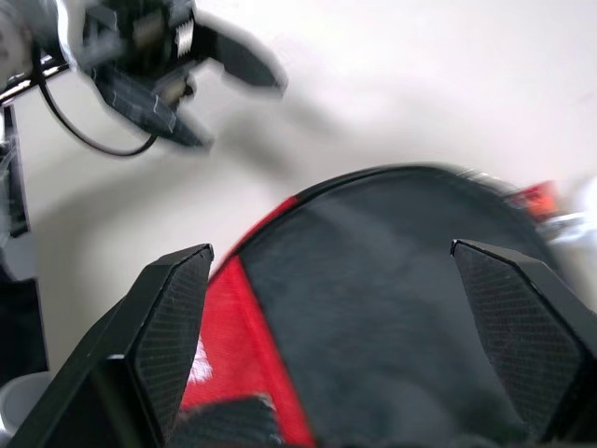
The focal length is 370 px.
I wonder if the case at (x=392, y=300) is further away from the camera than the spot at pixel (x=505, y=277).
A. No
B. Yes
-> B
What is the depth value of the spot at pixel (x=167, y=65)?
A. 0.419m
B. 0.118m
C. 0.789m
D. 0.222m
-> D
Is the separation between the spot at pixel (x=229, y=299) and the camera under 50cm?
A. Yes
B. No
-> A
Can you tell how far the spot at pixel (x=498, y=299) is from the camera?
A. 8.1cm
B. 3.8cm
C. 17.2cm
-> A
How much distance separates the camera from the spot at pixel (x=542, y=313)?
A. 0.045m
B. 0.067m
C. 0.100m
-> B
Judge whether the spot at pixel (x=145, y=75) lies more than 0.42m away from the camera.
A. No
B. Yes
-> A
